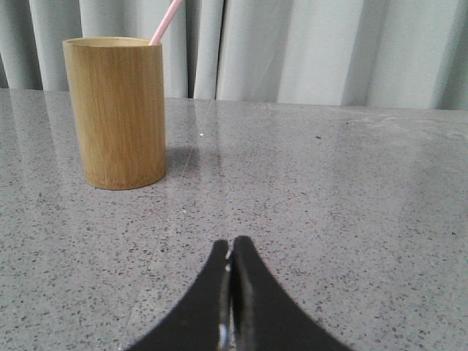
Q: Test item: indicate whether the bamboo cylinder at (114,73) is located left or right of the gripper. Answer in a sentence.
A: That's left.
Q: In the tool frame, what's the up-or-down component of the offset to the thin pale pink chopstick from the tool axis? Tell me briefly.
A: 3.3 inches up in the wrist view.
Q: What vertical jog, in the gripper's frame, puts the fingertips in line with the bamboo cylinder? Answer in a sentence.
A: That's 1.5 inches up, gripper frame.
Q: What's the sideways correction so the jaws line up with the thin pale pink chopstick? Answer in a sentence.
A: I'd say 2.3 inches left.
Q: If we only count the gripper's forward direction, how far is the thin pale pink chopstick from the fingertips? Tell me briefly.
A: Looks like 9.7 inches.
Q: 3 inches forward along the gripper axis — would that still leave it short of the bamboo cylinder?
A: yep
